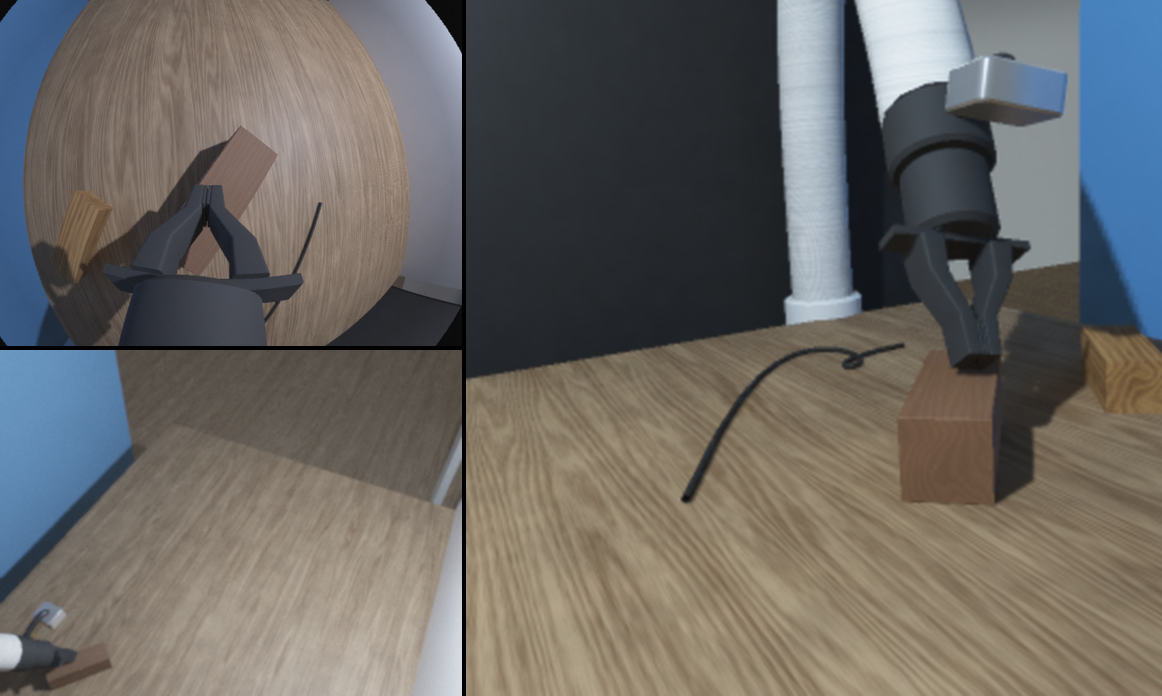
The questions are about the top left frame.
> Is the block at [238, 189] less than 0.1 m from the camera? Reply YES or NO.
NO
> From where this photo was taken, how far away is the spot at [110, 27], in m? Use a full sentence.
The z-distance from the camera to the spot at [110, 27] is 0.171 m.
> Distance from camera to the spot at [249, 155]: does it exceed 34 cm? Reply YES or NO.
NO
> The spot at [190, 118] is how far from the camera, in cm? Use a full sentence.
The spot at [190, 118] has a depth from the camera of 19.2 cm.
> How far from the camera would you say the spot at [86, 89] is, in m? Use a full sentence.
From the viewpoint of this photo, the spot at [86, 89] is 0.156 m away.
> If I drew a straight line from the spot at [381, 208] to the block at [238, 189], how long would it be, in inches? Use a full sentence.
In the real scene, the spot at [381, 208] and the block at [238, 189] are separated by 15.4 in, point to point.
